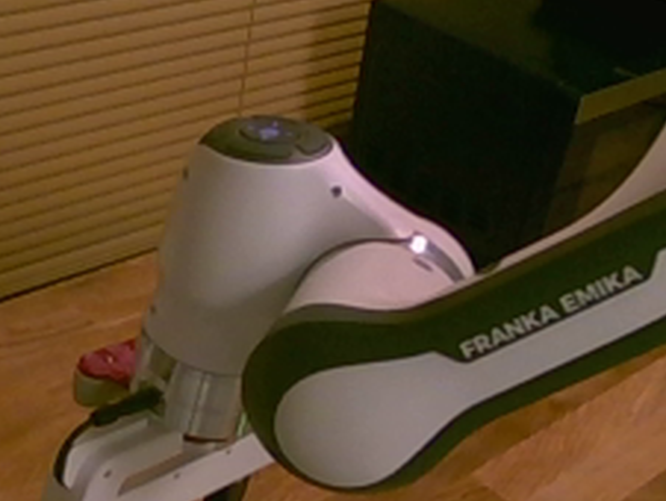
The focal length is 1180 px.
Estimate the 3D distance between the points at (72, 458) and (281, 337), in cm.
16.2
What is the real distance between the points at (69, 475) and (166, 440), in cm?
6.1
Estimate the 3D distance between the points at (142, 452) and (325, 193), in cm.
18.3
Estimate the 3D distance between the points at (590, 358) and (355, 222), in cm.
15.2
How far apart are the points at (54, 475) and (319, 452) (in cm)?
19.2
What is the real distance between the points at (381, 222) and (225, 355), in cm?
11.3
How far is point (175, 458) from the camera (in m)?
0.70
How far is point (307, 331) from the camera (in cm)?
54.6
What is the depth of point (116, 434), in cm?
66.9
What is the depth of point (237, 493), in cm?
79.4
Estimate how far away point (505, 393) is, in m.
0.52
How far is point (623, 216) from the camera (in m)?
0.50
